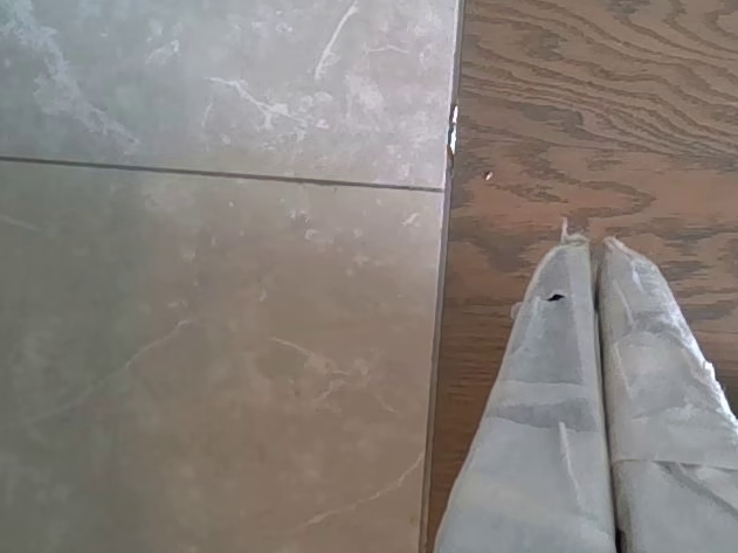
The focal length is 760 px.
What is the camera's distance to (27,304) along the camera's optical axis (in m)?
0.64

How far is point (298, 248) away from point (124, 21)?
216 millimetres

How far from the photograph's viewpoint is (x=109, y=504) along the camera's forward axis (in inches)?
24.64

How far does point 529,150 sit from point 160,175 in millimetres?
280

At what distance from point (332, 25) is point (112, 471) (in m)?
0.38

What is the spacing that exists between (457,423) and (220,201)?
246 millimetres

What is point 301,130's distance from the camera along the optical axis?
0.59 metres

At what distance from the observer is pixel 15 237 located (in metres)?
0.64

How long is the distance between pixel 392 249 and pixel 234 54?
0.19 metres

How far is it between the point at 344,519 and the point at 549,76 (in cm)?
36.9

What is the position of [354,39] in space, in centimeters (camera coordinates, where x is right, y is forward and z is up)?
(-0.7, 58.2, 17.8)

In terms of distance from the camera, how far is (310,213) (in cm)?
58.8

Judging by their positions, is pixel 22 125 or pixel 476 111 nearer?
pixel 476 111

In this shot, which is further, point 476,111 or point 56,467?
point 56,467

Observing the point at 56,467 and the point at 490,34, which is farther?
the point at 56,467

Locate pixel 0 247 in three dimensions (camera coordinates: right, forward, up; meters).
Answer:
(-0.275, 0.645, 0.021)

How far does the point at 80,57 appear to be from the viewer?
628mm

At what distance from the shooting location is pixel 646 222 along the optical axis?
21.02 inches

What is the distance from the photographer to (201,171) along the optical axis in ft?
1.99

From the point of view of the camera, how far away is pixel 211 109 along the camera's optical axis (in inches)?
23.82

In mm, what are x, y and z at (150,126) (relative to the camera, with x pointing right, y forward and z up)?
(-159, 616, 113)
